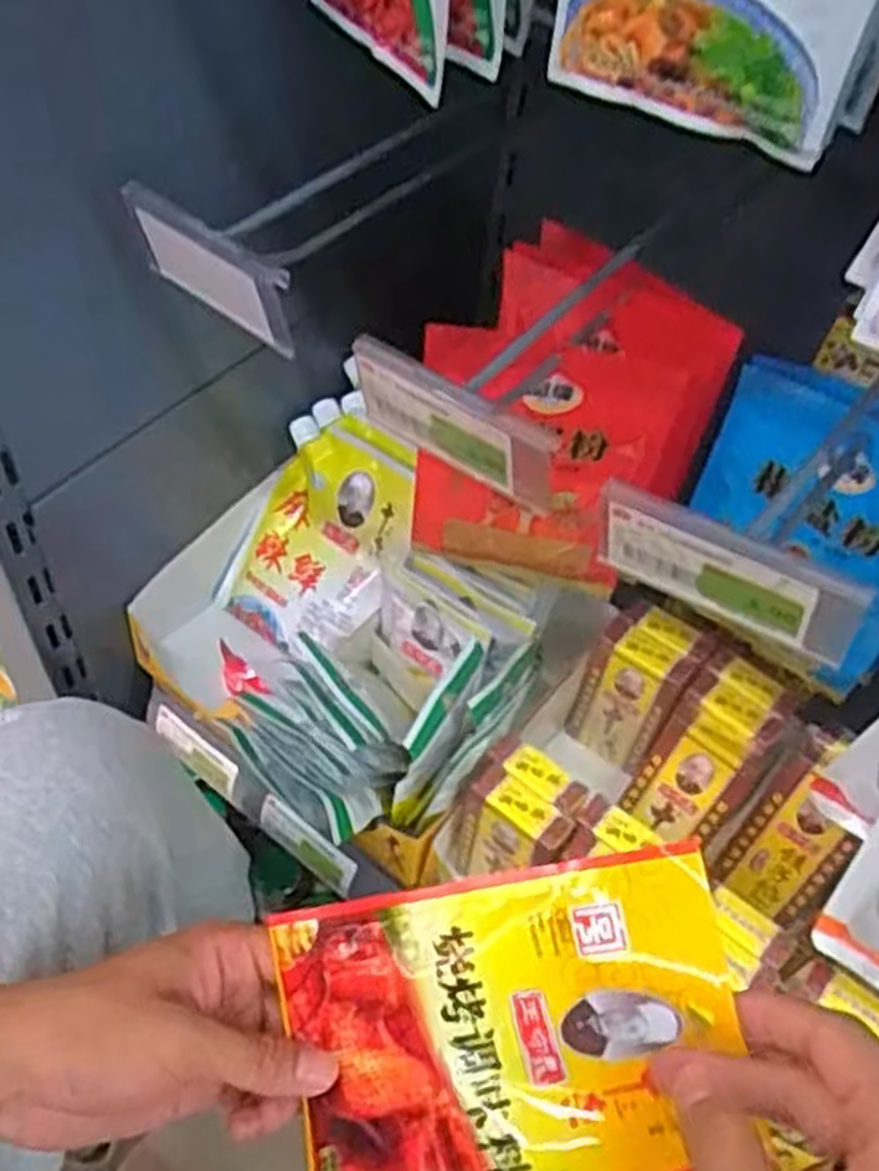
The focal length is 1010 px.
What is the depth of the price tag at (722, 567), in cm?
37.3
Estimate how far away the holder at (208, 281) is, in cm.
46.4
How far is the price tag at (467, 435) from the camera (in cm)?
42.6
